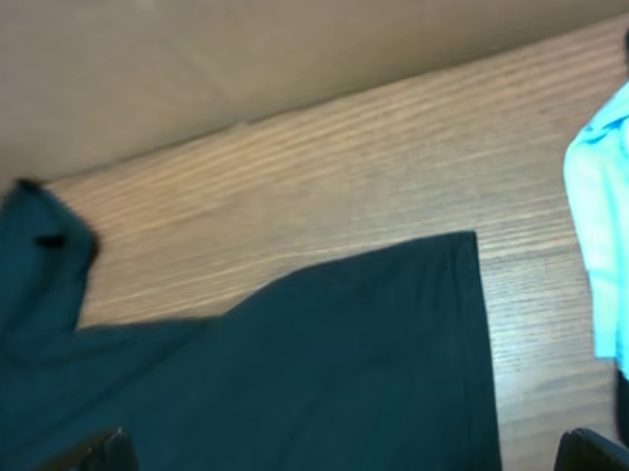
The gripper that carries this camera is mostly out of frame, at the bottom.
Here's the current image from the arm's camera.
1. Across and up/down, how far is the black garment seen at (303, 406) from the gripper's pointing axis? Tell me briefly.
It's 3.2cm left and 17.4cm down.
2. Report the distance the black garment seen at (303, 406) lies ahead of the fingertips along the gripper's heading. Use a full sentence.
Projected onto the approach axis, the distance from the fingertips to the black garment seen at (303, 406) comes to 22.5cm.
